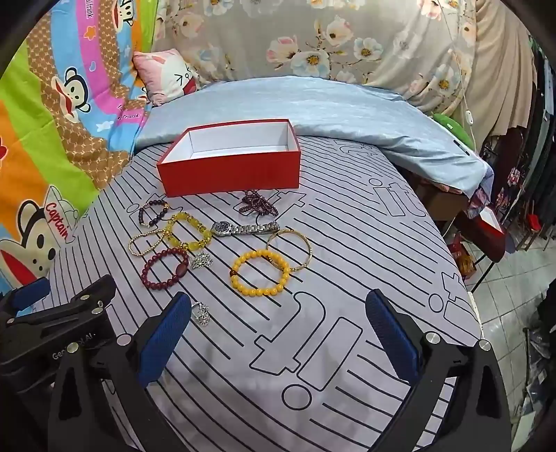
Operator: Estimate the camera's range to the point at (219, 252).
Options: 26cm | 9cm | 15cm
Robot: 26cm
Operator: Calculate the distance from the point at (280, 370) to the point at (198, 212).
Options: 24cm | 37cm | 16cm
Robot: 24cm
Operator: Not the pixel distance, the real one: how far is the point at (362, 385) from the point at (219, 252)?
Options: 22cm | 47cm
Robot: 22cm
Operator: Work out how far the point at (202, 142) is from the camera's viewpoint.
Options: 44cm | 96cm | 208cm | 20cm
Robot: 44cm
